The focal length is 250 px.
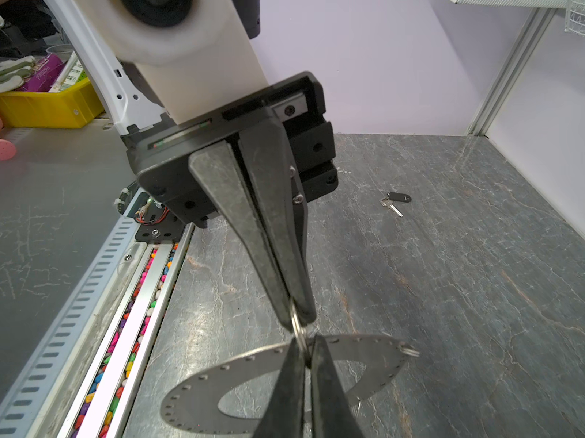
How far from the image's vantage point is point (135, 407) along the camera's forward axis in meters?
0.283

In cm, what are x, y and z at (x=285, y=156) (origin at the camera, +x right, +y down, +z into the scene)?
(-0.3, -2.6, 10.9)

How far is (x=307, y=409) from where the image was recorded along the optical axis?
0.411ft

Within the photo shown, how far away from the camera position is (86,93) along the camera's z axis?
63.9 cm

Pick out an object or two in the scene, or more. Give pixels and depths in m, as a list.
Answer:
- black-headed key (399, 197): 0.488 m

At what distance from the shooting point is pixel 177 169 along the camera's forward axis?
0.120m

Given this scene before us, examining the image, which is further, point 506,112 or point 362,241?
point 506,112

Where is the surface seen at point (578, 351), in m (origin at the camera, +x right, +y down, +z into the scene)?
(0.372, 0.162, 0.304)

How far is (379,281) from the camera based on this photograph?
0.372 meters

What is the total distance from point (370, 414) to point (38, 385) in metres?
0.371

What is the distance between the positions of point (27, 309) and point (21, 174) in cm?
32.8

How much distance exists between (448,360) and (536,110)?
1.956 feet

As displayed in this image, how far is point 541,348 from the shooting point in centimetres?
30.8

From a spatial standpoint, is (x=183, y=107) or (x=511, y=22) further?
(x=511, y=22)

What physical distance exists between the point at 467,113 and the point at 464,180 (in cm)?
27.9

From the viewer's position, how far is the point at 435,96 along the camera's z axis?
0.649m

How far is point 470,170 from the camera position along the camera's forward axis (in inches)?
21.65

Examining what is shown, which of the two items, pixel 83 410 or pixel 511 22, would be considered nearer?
pixel 83 410
